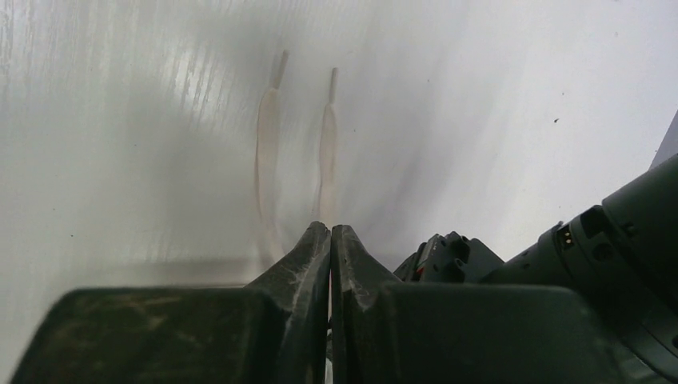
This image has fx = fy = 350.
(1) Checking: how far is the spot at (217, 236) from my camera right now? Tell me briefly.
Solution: About 17.6 centimeters.
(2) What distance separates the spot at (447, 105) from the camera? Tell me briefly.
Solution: The spot at (447, 105) sits about 22.8 centimeters away.
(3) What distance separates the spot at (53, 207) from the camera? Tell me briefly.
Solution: 13.6 centimeters or so.
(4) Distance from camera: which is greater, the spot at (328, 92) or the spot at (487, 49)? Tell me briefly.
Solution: That would be the spot at (487, 49).
